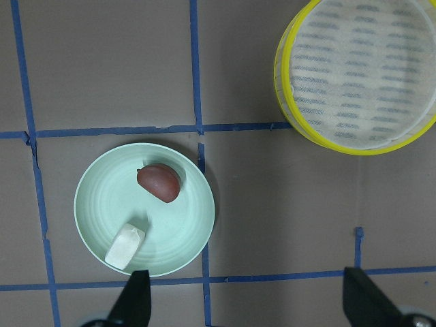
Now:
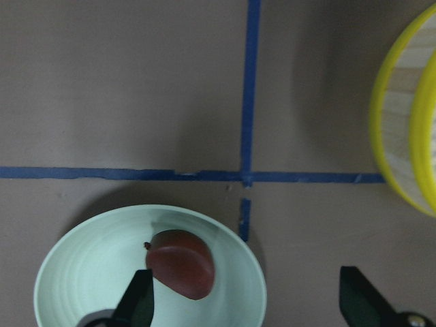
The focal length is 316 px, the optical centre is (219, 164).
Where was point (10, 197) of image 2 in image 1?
[62, 147]
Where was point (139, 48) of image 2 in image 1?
[130, 56]
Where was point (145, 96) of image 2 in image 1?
[135, 83]
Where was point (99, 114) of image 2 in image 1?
[110, 95]
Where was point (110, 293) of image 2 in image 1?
[120, 209]
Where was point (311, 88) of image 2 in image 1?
[232, 70]
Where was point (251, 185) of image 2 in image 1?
[203, 134]
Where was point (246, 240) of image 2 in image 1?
[204, 171]
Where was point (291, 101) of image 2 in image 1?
[220, 79]
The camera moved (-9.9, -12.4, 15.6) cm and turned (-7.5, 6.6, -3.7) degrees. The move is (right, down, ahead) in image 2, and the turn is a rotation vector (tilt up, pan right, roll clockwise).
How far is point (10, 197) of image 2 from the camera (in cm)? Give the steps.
In image 1: (62, 147)
Lens distortion: small
With the camera's turn undone = (62, 147) rotated by (7.5, -6.6, 3.7) degrees = (13, 90)
Shift in y = 90 - 197 = -107 px
Pixels from centre = 90 - 164 = -74 px
Depth = (focal length × move down - pixels from centre × move ahead) / shift = (316 × (-12.4) - (-74) × 15.6) / (-107) = (-3918.4 - (-1154.4)) / (-107) = -2764 / (-107) = 25.8 cm
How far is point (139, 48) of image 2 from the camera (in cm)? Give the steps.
In image 1: (130, 56)
Lens distortion: small
With the camera's turn undone = (130, 56) rotated by (7.5, -6.6, 3.7) degrees = (92, -6)
Shift in y = -6 - 48 = -54 px
Pixels from centre = -6 - 164 = -170 px
Depth = (focal length × move down - pixels from centre × move ahead) / shift = (316 × (-12.4) - (-170) × 15.6) / (-54) = (-3918.4 - (-2652)) / (-54) = -1266.4 / (-54) = 23.5 cm
